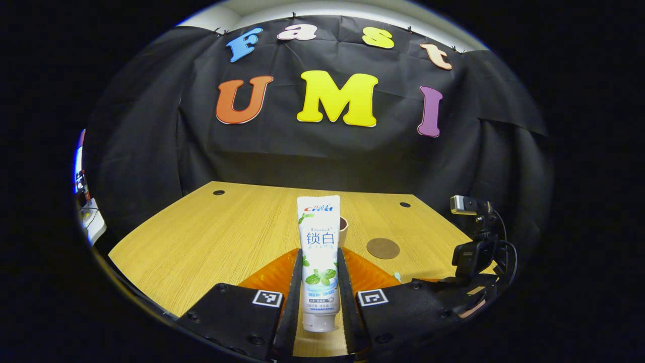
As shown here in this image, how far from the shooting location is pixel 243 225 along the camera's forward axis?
0.400 metres

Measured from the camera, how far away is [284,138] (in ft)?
2.104

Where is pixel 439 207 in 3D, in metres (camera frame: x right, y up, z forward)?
(0.653, -0.143, 0.697)

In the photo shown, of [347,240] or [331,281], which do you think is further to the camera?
[347,240]

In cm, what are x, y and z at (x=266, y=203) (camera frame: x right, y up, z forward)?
(-19.1, -7.8, 54.5)

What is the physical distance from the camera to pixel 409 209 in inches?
22.68

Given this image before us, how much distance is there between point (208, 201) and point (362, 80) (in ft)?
2.742

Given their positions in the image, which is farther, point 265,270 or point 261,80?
point 261,80

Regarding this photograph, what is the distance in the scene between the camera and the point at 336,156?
666 mm

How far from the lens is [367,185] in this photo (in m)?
0.715

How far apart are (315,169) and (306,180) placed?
0.070 m

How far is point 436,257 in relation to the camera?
30.3 centimetres

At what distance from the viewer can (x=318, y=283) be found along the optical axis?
10.6 cm

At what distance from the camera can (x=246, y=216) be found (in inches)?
17.70

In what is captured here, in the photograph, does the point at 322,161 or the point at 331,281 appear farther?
the point at 322,161

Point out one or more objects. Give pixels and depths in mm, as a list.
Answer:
- white toothpaste tube (318, 252): 122 mm
- beige cup (344, 225): 317 mm

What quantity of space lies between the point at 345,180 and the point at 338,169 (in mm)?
64

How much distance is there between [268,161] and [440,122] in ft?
2.865
